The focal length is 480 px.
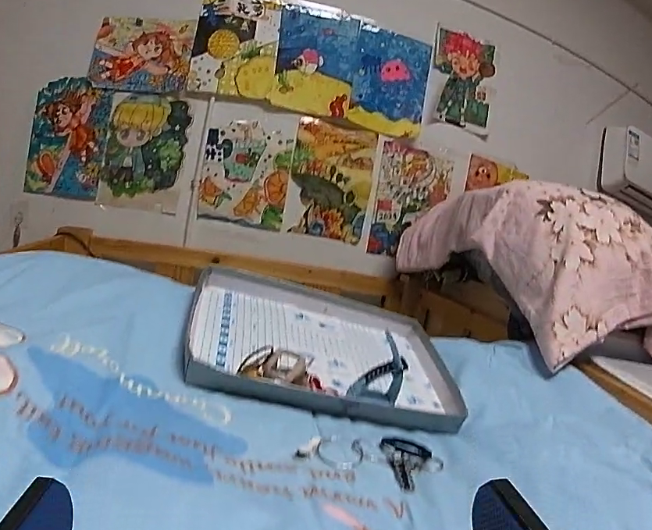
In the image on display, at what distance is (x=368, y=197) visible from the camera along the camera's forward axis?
5.045ft

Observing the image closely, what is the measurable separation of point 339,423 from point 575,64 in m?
1.843

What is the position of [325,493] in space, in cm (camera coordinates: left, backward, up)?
(-0.2, -35.1, -18.0)

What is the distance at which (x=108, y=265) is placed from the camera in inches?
25.71

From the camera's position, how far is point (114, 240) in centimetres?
134.4

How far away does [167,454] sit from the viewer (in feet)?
1.064

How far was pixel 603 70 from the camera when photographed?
1697 mm

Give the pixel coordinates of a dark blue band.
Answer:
[379,378]

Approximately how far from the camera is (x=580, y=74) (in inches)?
65.81

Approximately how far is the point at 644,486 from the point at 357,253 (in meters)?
1.224

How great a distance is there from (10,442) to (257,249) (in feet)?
4.068

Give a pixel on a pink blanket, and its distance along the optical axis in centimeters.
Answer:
(570,256), 83.5 centimeters

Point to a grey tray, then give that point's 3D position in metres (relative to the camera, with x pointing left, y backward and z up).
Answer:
[441, 420], at (-0.143, -0.549, -0.183)

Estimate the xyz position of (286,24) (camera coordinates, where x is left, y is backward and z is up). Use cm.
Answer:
(10.5, -140.1, 77.5)

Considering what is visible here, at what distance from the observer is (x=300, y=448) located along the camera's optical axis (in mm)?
429

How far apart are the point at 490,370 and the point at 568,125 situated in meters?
1.393

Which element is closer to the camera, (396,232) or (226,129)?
(226,129)

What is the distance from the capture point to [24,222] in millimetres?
1292

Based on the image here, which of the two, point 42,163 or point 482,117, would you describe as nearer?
point 42,163

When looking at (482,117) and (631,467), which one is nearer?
(631,467)
